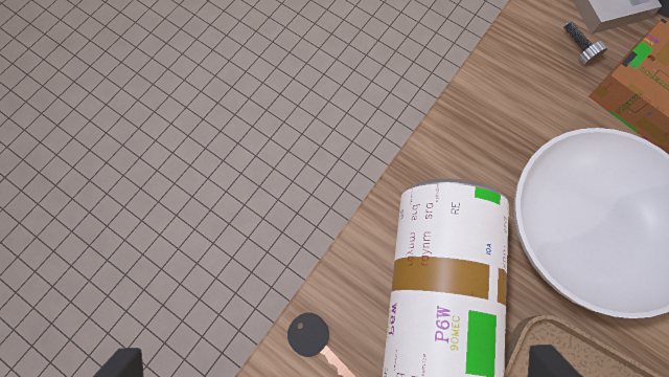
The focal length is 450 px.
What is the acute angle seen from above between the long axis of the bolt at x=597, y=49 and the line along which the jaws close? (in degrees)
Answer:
61
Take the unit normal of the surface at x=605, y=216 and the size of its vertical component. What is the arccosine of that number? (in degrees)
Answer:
0
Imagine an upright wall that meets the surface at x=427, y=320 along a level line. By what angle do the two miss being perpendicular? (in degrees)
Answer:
30
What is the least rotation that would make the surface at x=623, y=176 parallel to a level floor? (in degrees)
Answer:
39
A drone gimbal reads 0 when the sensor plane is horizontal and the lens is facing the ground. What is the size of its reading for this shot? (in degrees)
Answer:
18
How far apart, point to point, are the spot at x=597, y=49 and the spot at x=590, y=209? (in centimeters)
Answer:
12.4
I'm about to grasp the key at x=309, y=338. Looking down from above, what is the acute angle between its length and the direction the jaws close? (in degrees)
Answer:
54
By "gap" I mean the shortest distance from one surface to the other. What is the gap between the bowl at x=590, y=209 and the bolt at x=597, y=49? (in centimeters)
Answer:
7.2
